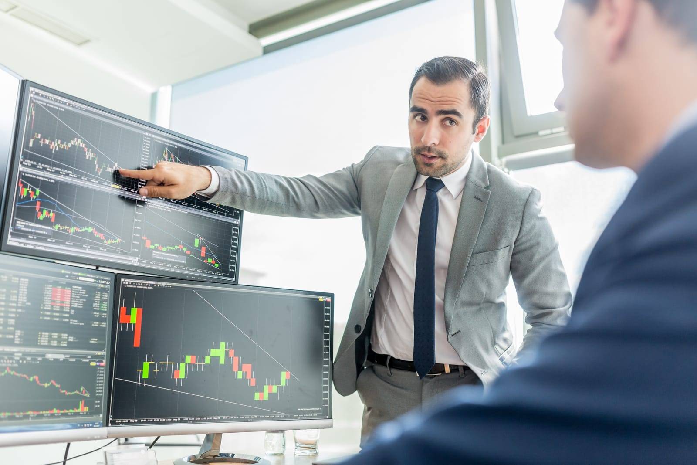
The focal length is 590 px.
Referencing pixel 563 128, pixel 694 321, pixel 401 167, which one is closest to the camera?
pixel 694 321

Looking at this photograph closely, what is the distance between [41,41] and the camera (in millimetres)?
2910

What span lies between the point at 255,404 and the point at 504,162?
4.74 ft

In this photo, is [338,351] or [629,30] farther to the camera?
[338,351]

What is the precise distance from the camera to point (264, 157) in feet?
10.1

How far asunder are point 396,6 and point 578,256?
1.50 metres

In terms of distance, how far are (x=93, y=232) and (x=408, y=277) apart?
0.87m

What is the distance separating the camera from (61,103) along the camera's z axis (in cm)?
140

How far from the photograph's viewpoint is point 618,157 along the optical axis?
1.42ft

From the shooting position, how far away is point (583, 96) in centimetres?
44

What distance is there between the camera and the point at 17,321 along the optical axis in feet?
3.97

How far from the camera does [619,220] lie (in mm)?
323

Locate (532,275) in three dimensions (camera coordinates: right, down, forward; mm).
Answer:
(528, 124, 1702)

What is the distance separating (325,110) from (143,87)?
47.4 inches

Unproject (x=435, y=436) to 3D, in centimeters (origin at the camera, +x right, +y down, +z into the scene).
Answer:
(5, 11, 33)

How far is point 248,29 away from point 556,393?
334 centimetres

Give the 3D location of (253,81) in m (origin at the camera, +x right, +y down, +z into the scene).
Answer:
(-0.53, -0.84, 3.28)

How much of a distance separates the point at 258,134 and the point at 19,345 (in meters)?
2.08

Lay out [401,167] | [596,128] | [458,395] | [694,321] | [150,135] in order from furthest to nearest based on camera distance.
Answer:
[401,167] → [150,135] → [596,128] → [458,395] → [694,321]

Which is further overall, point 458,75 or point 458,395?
point 458,75

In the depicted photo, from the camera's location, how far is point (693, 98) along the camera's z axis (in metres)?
0.38

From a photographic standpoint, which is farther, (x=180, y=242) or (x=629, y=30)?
(x=180, y=242)

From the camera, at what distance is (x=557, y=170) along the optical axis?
236 centimetres
